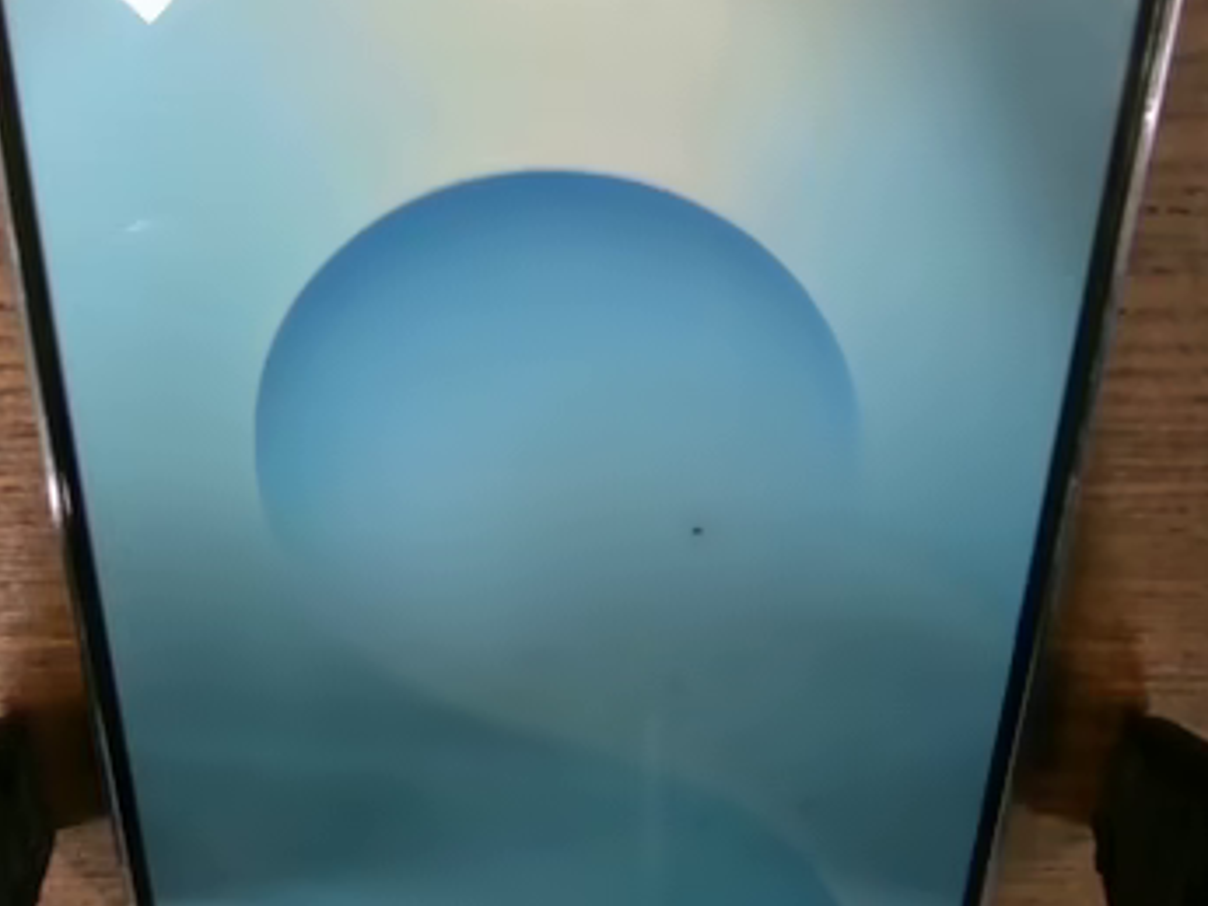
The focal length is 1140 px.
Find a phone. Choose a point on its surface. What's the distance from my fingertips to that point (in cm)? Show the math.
Where the fingertips would meet: at (577, 779), depth ≈ 9.5 cm
Phone: at (572, 75), depth ≈ 7.3 cm
Ahead = object depth - fingertip depth = 7.3 - 9.5 = -2.2 cm
Right of the fingertips ≈ 0.0 cm
Down from the fingertips ≈ -5.3 cm
Straight-line distance = √(ahead² + right² + down²) = √((-2.2)² + 0.0² + (-5.3)²) = 5.7 cm
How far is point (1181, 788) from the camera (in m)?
0.083
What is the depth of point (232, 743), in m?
0.092
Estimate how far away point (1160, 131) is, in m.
0.077
